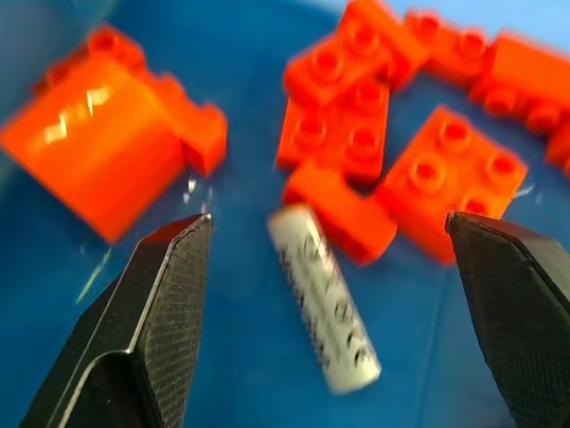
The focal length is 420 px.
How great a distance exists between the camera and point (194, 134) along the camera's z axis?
0.373ft

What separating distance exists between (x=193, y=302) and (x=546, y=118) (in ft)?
0.444

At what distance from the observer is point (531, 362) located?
71mm

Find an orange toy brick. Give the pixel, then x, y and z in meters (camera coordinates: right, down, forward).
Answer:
[342, 213], at (0.016, 0.000, 0.117)

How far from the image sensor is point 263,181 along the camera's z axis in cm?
13.0

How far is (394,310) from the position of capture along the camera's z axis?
0.123 metres

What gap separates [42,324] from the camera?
104mm

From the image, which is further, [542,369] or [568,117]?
[568,117]

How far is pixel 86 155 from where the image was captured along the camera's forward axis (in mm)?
93

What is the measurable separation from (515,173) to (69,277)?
128 mm

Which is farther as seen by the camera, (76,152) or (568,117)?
(568,117)

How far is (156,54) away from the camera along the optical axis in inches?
5.43

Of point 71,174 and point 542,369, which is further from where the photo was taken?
point 71,174

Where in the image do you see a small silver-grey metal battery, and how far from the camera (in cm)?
(321, 300), 10.9 cm

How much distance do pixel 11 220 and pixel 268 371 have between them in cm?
8.1

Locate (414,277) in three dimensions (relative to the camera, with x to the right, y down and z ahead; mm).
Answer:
(39, 19, 128)

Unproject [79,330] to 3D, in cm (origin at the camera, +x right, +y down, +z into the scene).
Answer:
(-3.1, 1.7, 6.1)

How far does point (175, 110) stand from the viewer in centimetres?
11.5

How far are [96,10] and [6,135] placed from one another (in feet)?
0.220
